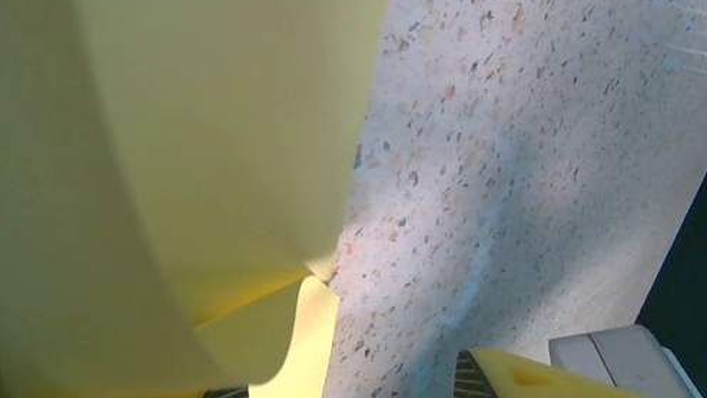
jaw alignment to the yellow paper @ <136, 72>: left: 2.4 cm, up: 5.4 cm
